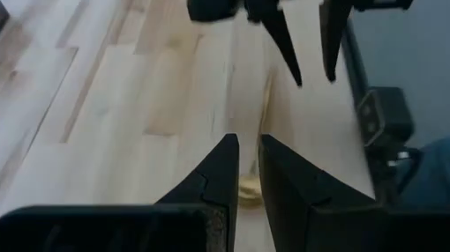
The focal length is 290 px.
Moving straight along its axis, the tool tip reaches the level of the bowl at 248,190 after 11.6 cm.
In the gripper's frame, the bowl at 248,190's up/down displacement from the approach line is 11.2 cm down.
